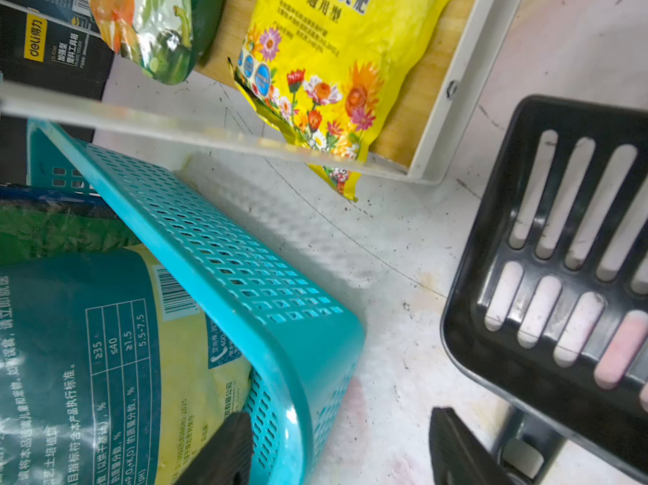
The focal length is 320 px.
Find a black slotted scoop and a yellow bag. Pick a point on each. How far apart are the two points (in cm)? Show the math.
Black slotted scoop: at (625, 303), depth ≈ 13.1 cm
Yellow bag: at (343, 19), depth ≈ 13.8 cm
Gap in the image plane ≈ 16.1 cm
Depth gap = 13.8 − 13.1 = 0.7 cm
Straight-line distance = √(gap in the image plane² + depth gap²) = √(16.1² + 0.7²) = 16.1 cm
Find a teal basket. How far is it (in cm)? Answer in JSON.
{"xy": [298, 335], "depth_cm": 15.0}
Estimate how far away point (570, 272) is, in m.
0.141
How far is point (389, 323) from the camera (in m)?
0.203
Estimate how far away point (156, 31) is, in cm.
18.9
